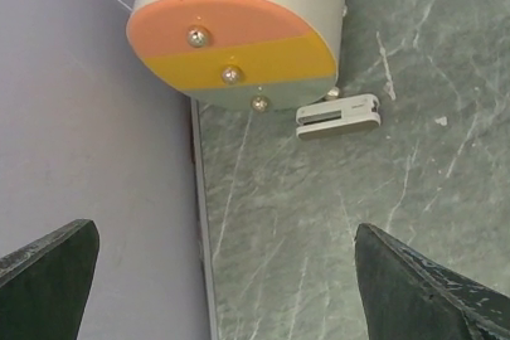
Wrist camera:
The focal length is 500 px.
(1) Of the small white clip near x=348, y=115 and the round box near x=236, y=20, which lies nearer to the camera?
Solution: the round box
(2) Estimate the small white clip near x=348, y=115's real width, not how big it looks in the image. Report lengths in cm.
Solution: about 4.3 centimetres
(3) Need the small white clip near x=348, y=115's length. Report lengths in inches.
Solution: about 3.9 inches
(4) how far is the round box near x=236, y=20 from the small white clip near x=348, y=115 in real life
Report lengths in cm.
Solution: about 19.7 centimetres
